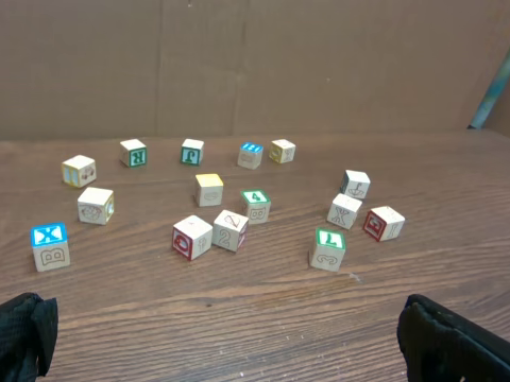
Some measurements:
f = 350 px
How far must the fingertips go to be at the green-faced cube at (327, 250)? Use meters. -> 0.286 m
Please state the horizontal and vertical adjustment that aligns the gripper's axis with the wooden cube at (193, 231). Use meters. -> 0.021 m to the left and 0.119 m down
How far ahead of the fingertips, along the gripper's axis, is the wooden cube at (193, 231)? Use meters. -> 0.226 m
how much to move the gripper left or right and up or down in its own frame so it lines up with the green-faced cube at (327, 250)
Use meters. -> 0.116 m to the right and 0.139 m down
